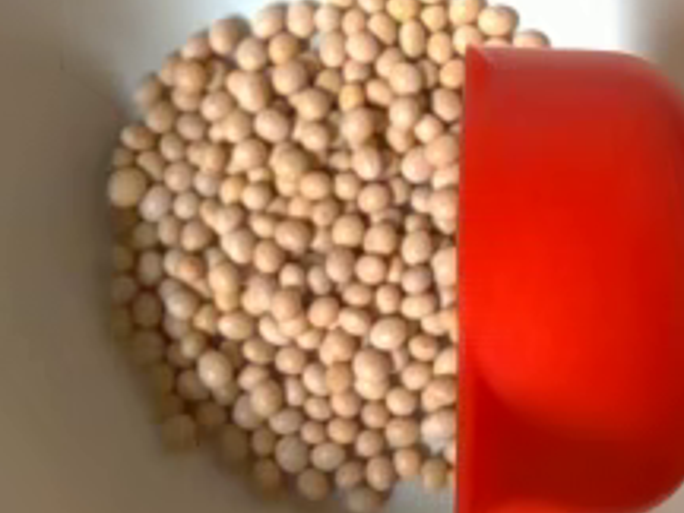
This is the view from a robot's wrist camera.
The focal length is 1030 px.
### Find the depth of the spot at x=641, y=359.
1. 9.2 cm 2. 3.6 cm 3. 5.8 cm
1

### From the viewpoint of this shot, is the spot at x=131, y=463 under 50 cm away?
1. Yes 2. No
1

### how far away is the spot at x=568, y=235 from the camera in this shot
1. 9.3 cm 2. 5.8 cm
1

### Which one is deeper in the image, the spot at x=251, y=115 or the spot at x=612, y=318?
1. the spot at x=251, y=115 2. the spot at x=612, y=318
1

